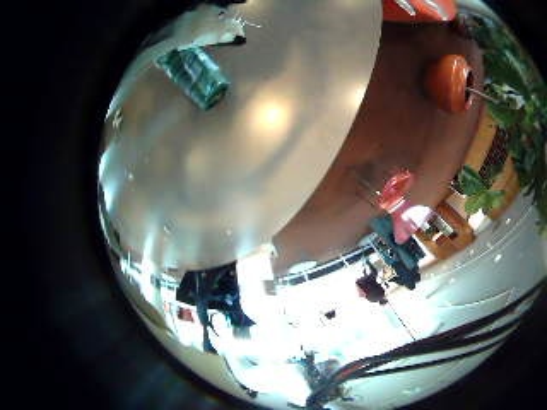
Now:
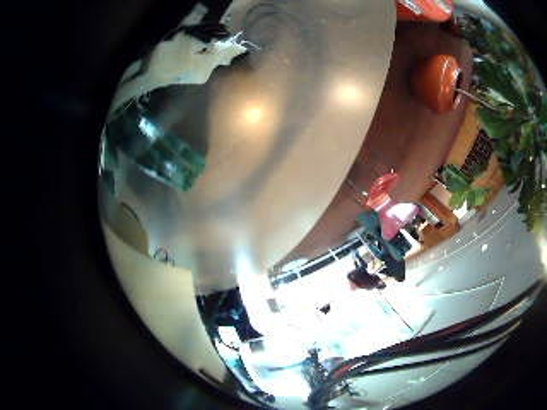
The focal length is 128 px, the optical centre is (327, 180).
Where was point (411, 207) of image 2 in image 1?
[425, 211]
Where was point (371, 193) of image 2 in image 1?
[385, 194]
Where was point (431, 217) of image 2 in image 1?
[446, 228]
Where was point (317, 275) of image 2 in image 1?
[325, 280]
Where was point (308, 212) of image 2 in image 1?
[312, 159]
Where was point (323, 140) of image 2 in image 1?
[325, 79]
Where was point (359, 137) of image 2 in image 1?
[358, 85]
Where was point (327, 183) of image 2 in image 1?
[330, 126]
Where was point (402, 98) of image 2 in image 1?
[415, 98]
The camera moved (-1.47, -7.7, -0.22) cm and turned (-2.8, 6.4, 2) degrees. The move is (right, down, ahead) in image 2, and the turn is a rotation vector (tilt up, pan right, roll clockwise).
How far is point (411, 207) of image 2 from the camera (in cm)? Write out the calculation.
In image 1: (425, 211)
Lens distortion: too large to triangulate
Depth ≈ 116.7 cm
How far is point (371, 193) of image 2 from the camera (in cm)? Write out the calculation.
In image 1: (385, 194)
Lens distortion: small
Corrected for the turn = (385, 194) rotated by (2.8, -6.4, -2) degrees = (369, 186)
Shift in y = 186 - 193 = -7 px, too small to triangulate
Depth ≈ 110.5 cm
